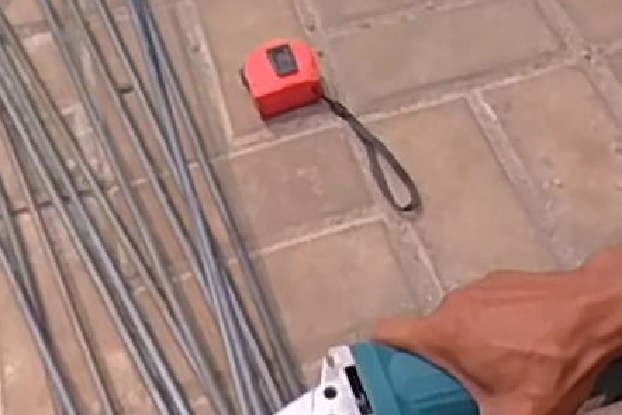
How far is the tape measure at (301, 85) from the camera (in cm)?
73.2
